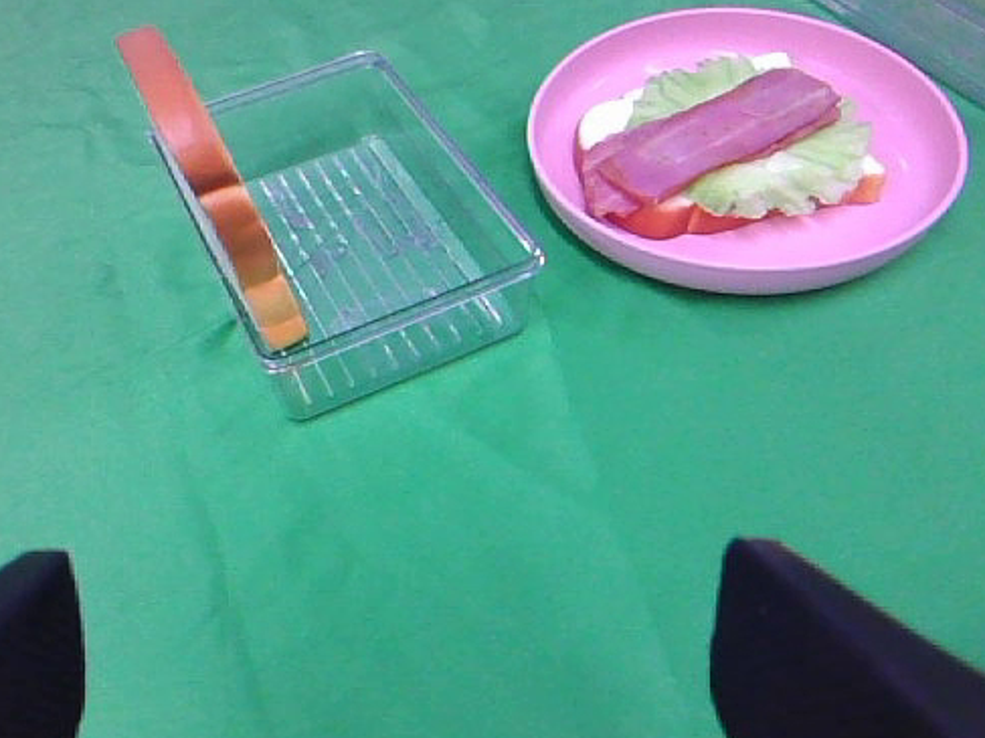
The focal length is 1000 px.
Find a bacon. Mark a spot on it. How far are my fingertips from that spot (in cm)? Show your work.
Where the fingertips would meet: at (393, 614), depth ≈ 12.1 cm
Bacon: at (648, 162), depth ≈ 48.9 cm
Ahead = object depth − fingertip depth = 48.9 − 12.1 = 36.8 cm
Right of the fingertips ≈ 12.4 cm
Down from the fingertips ≈ -12.4 cm
Distance = √(ahead² + right² + down²) = √(36.8² + 12.4² + (-12.4)²) = 40.8 cm
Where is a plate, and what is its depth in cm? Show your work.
Location: (773, 255)
Edges: (530, 151), (967, 151)
Apparent size = 967 − 530 = 437 px
Actual size ≈ 20.6 cm
Distance = focal length × actual size / apparent size = 1000 × 20.6 / 437 = 47.1 cm
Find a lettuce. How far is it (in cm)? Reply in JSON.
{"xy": [810, 174], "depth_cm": 48.7}
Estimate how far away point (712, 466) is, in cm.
41.4
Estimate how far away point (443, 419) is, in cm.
44.0
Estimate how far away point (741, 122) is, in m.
0.489
